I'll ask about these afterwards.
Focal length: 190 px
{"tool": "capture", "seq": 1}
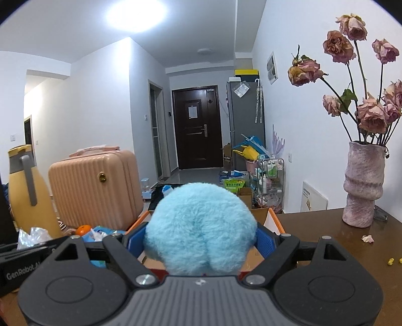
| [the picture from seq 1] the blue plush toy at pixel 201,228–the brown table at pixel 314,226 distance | 0.5 metres |
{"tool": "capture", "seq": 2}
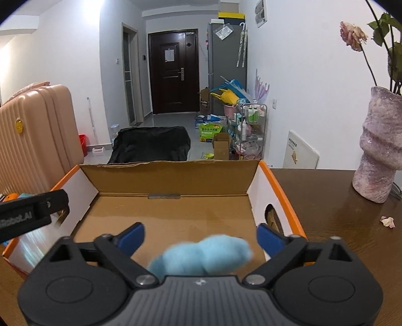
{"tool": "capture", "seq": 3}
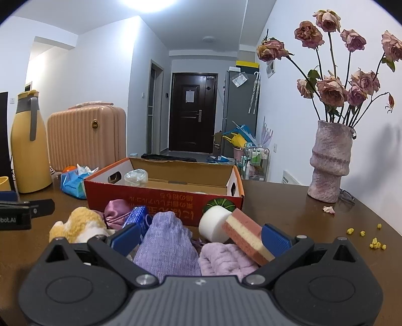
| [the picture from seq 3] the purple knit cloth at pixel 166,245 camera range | 0.2 metres |
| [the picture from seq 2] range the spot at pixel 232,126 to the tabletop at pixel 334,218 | 2.1 metres |
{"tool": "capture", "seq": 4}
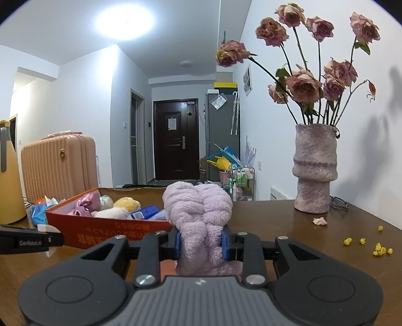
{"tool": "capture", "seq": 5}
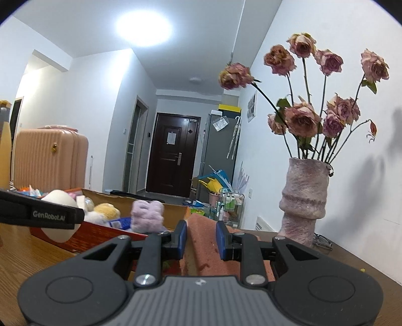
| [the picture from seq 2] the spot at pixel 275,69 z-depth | 1.3 metres |
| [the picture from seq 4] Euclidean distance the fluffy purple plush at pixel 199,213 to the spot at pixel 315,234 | 0.3 metres |
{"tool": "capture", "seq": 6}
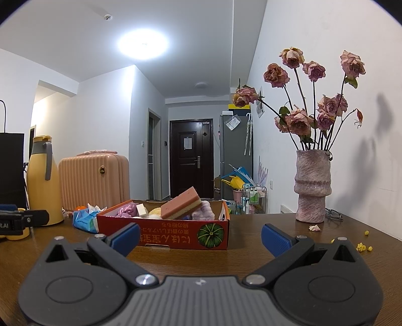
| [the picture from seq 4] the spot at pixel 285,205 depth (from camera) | 0.5 metres |
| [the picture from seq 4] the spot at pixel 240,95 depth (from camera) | 2.7 metres |
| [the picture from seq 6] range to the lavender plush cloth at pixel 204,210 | 0.4 metres |
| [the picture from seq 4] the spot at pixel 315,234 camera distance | 0.3 metres |
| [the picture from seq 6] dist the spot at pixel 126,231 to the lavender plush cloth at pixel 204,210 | 0.3 metres |
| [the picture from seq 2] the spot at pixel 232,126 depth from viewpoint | 2.2 metres |
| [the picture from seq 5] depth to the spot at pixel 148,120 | 4.2 metres |
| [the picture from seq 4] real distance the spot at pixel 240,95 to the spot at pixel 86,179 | 2.7 metres |
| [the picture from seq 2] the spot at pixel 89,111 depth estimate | 2.2 metres |
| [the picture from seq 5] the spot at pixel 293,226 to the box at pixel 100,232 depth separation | 0.2 metres |
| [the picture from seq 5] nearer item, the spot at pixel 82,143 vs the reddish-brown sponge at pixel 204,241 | The reddish-brown sponge at pixel 204,241 |
